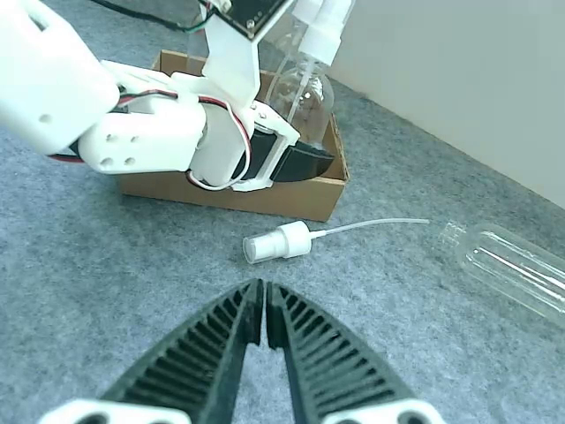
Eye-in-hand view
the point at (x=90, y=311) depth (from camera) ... 8.3 inches
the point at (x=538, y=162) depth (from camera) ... 15.9 inches
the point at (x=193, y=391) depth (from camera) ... 3.2 inches
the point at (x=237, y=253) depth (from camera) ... 10.3 inches
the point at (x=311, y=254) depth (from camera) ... 10.9 inches
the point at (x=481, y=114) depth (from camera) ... 16.4 inches
